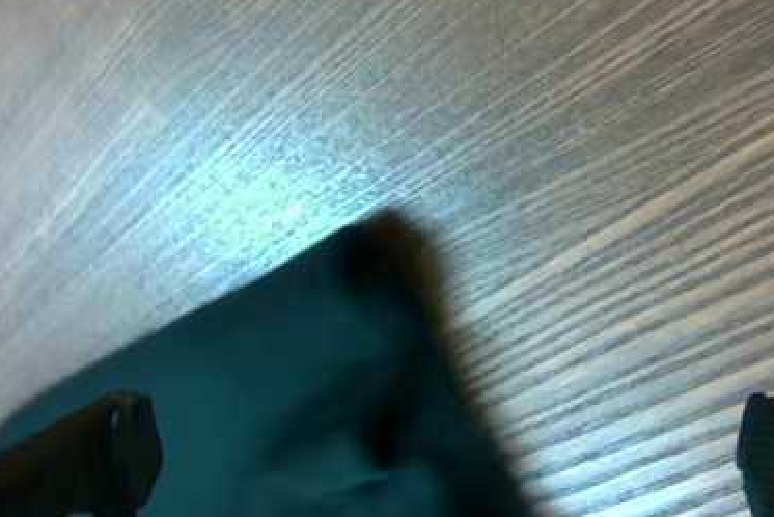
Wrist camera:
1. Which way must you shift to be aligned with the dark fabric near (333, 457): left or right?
Left.
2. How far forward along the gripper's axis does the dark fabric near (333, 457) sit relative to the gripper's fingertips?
Roughly 109 mm.
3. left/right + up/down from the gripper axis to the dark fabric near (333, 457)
Left: 43 mm, down: 124 mm.
